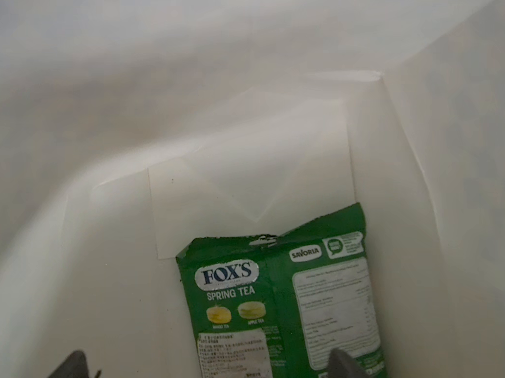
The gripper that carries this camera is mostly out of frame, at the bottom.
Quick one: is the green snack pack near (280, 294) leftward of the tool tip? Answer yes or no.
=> no
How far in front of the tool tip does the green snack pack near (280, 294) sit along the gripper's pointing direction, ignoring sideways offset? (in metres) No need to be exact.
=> 0.10
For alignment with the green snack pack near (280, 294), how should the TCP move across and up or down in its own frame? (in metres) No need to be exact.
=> right 0.05 / down 0.07
